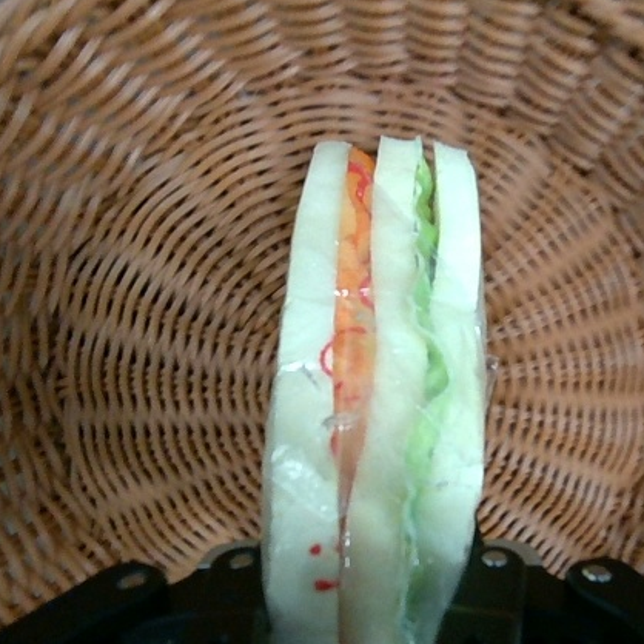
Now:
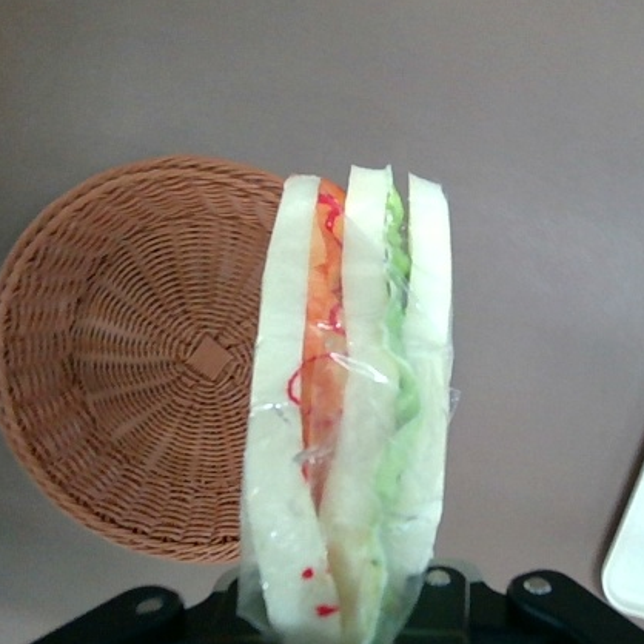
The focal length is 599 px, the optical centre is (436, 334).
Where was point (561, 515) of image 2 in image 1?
out of view
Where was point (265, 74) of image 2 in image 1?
out of view
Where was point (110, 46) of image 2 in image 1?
out of view
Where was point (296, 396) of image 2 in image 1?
moved
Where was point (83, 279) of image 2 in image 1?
[140, 161]
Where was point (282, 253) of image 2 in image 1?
moved
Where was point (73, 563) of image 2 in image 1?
out of view
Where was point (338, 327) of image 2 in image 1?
moved
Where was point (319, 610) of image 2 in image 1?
moved
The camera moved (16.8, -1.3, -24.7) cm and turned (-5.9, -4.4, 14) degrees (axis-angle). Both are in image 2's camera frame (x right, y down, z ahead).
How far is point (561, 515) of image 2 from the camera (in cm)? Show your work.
Match in image 1: out of view, so can't triangulate
Depth ≈ 50.5 cm
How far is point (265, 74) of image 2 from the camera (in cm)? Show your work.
Match in image 1: out of view, so can't triangulate
Depth ≈ 44.7 cm
